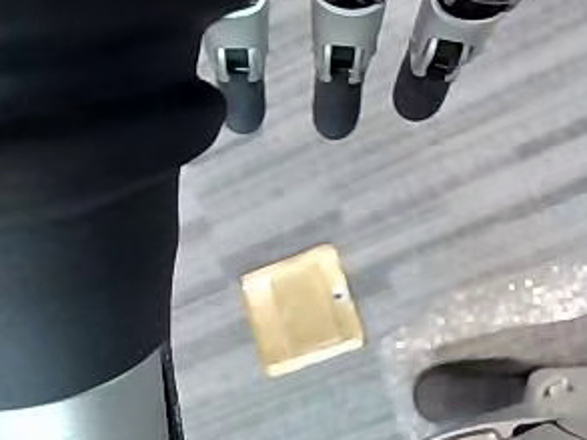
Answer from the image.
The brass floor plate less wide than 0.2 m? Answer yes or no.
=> yes
